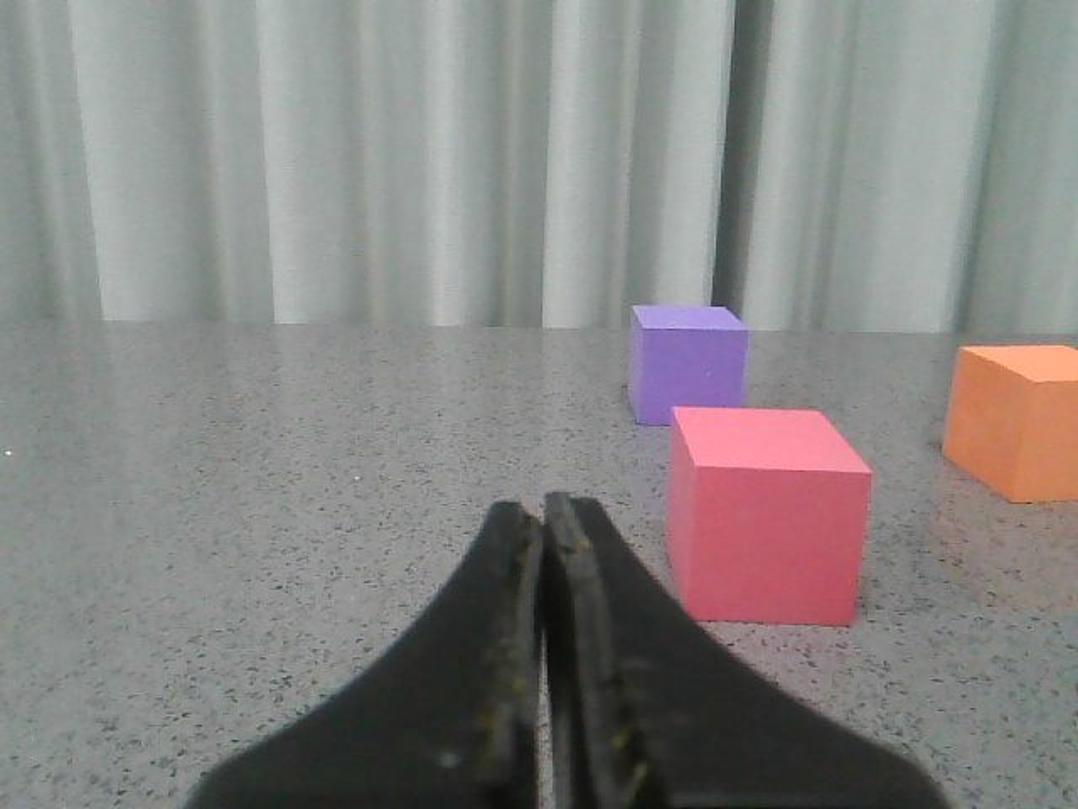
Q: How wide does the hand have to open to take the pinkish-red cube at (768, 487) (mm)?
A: 75 mm
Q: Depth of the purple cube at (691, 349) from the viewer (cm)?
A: 47.4 cm
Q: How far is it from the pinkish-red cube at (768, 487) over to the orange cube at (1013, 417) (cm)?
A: 18.7 cm
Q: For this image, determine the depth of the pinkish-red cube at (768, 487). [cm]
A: 28.2 cm
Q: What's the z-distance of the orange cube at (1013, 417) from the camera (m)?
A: 0.396 m
